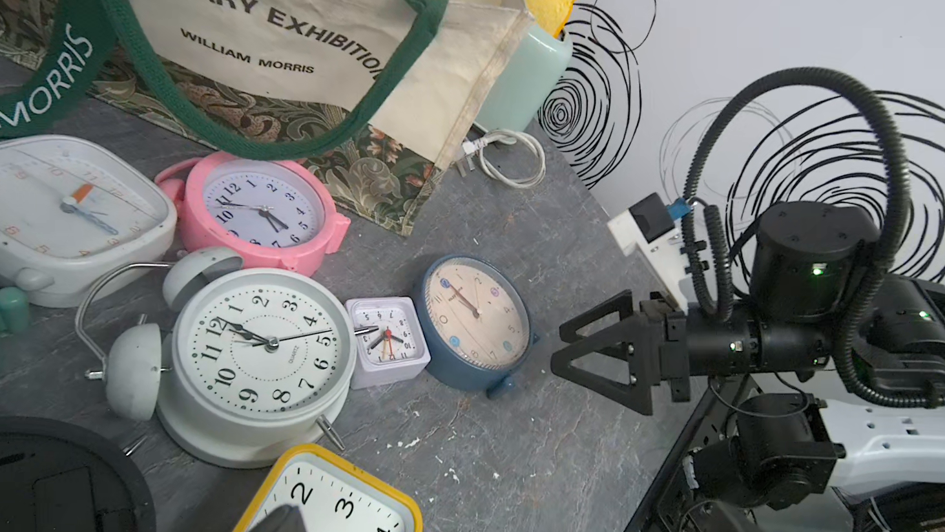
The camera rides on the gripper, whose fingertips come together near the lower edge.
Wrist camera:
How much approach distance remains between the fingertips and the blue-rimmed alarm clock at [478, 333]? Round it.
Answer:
The along-axis distance from the fingertips to the blue-rimmed alarm clock at [478, 333] works out to 11 inches.
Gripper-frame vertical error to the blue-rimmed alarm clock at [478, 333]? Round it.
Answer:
The up/down move of the end effector in its own frame that lines it up with the blue-rimmed alarm clock at [478, 333] is 5 inches down.
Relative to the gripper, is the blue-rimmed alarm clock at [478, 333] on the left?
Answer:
yes
